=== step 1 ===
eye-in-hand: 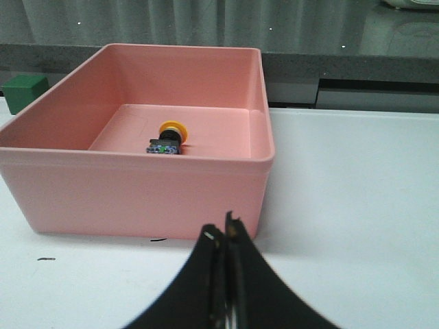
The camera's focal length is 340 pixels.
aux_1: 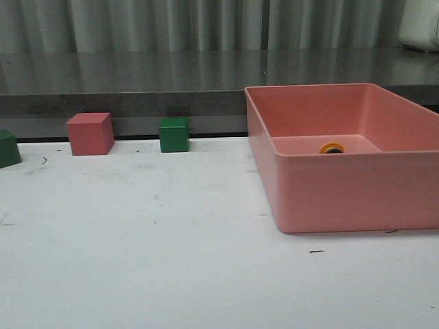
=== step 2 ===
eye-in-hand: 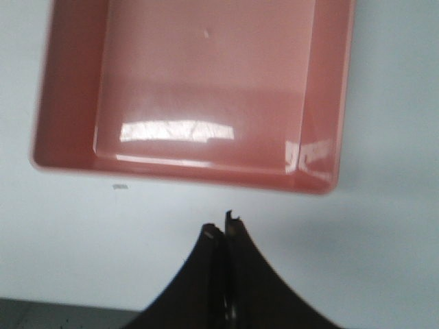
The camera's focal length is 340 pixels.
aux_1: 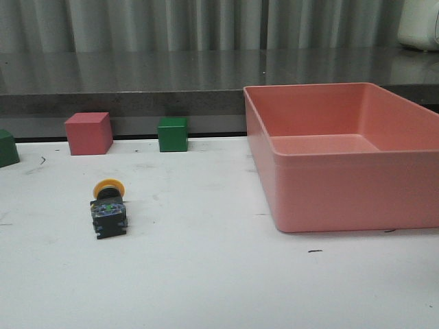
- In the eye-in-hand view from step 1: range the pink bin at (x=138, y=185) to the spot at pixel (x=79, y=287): 97 mm
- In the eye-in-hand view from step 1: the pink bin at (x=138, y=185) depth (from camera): 282 mm
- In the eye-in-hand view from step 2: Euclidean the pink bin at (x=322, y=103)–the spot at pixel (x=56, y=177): 282 mm
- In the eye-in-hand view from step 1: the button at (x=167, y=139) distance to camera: 427 mm
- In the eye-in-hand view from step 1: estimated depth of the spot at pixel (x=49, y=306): 266 mm
